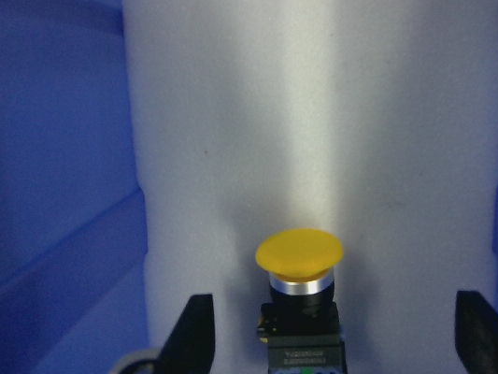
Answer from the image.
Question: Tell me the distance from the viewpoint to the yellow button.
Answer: Around 198 millimetres.

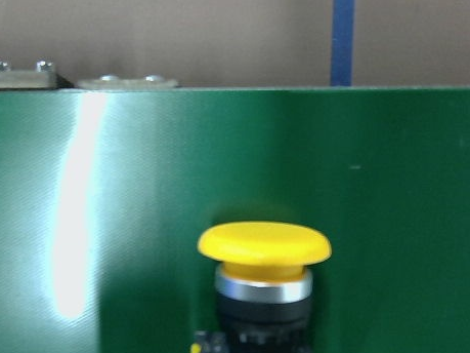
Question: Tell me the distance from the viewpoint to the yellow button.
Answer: Around 143 millimetres.

